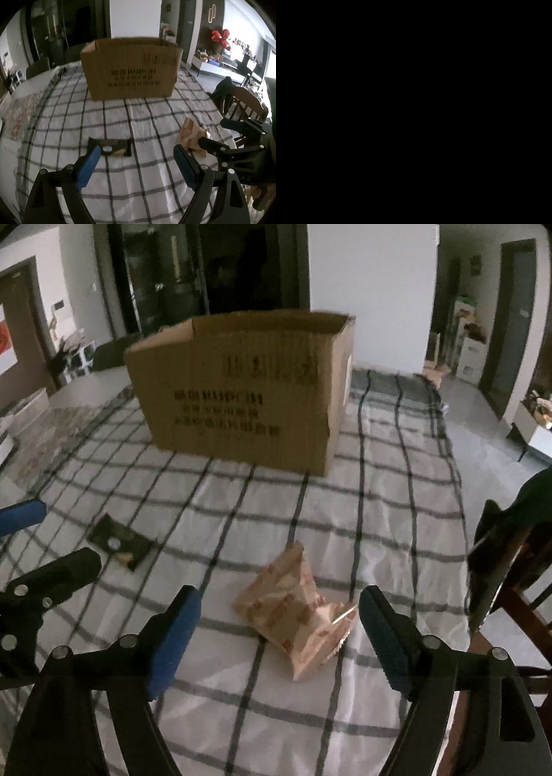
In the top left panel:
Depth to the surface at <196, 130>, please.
It's roughly 18.9 centimeters from the lens.
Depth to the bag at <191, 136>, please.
It's roughly 18.9 centimeters from the lens.
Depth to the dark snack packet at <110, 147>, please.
It's roughly 19.3 centimeters from the lens.
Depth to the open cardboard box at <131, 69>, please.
It's roughly 21.9 centimeters from the lens.
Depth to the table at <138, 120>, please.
It's roughly 24.7 centimeters from the lens.
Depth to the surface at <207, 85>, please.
It's roughly 172.6 centimeters from the lens.
